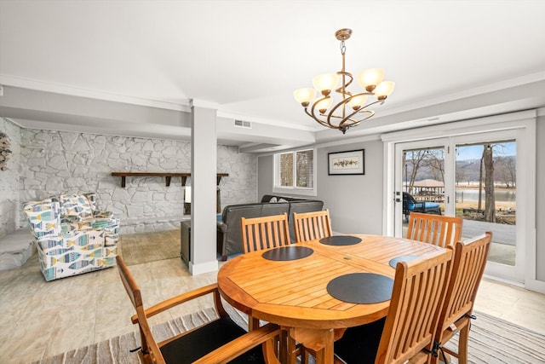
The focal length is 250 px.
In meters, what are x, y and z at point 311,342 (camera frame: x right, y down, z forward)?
(0.18, 0.74, 1.17)

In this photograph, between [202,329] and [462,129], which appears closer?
[202,329]

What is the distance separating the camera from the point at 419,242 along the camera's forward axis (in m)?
2.28

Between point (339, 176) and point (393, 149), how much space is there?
1181mm

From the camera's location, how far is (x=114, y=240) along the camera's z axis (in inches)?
143

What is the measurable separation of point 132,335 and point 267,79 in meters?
2.65

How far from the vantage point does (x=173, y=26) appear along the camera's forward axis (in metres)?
1.73

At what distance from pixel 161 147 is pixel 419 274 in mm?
6229

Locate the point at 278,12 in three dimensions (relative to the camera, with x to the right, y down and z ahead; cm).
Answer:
(4, -105, 157)

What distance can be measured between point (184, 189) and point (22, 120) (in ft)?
10.5

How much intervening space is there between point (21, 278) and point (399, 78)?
5.05 m

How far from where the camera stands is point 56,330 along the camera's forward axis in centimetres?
217

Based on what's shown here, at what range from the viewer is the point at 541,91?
94.1 inches

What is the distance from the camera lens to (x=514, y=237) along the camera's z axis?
3.10 meters

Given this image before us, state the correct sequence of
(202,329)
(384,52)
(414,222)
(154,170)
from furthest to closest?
1. (154,170)
2. (414,222)
3. (384,52)
4. (202,329)

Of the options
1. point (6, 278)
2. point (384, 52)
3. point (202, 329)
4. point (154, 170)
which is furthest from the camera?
point (154, 170)

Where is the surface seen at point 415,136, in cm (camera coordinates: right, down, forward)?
(219, -69, 388)

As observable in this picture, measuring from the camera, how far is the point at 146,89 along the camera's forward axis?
9.71 feet

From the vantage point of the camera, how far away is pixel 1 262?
3418mm

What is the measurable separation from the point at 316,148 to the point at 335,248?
385 cm

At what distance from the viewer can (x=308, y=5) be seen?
4.95 feet

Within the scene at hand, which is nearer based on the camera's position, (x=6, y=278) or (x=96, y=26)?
(x=96, y=26)
